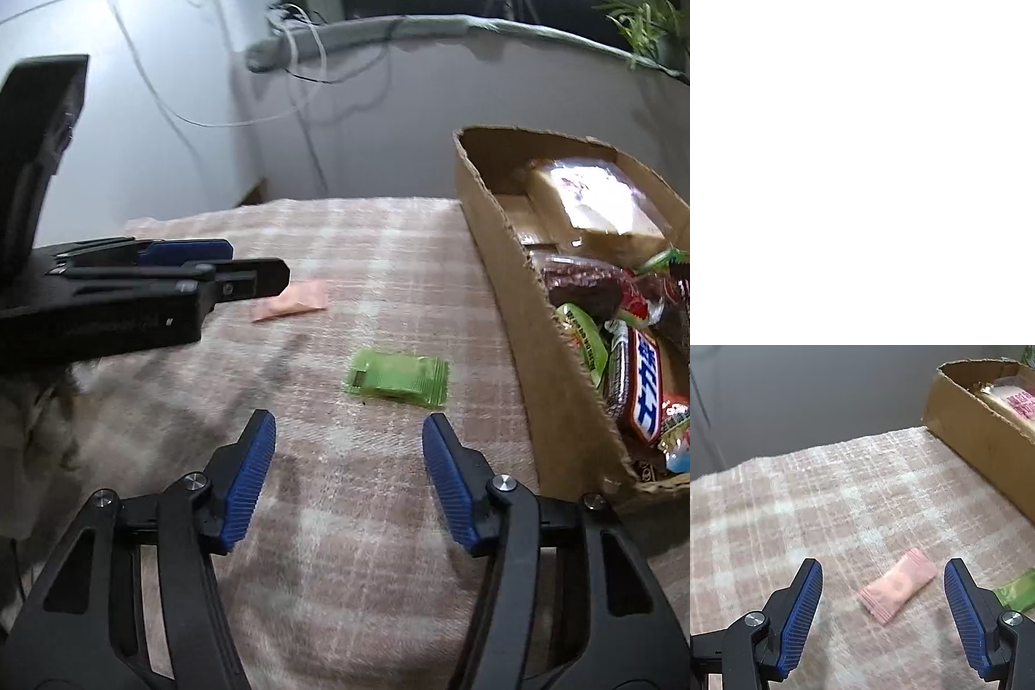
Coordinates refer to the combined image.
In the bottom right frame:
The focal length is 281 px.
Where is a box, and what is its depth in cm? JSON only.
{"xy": [1025, 481], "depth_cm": 18.6}
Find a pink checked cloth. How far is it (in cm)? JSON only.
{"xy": [730, 536], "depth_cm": 15.6}
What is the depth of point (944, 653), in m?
0.129
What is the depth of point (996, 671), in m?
0.061
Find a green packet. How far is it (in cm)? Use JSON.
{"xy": [1024, 590], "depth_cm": 15.5}
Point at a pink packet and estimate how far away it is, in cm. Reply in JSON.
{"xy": [898, 590], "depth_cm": 14.8}
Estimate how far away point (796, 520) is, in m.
0.173
